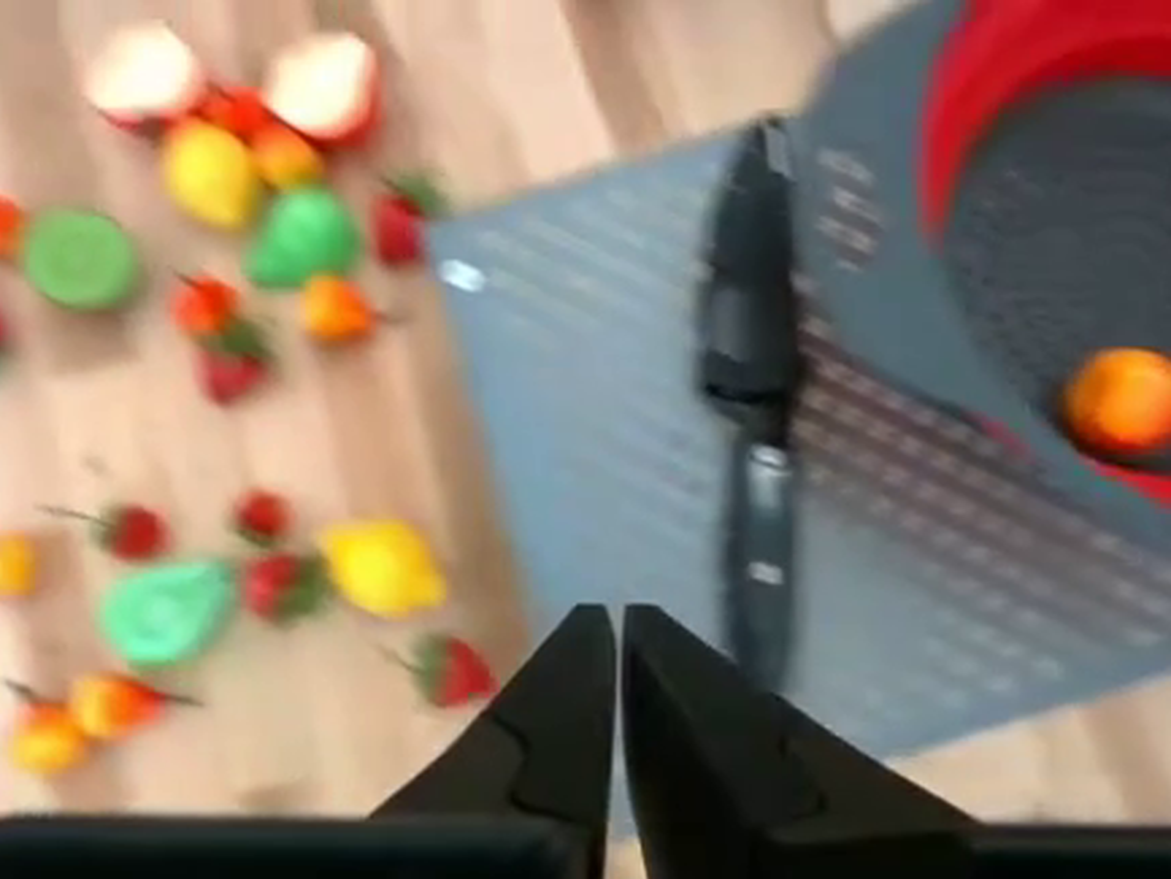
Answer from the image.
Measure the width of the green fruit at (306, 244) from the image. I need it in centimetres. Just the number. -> 5.6
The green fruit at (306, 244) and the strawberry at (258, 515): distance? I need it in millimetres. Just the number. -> 134
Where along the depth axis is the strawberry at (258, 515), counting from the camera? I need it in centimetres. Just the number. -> 42.0
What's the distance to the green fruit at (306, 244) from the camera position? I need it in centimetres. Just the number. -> 43.1
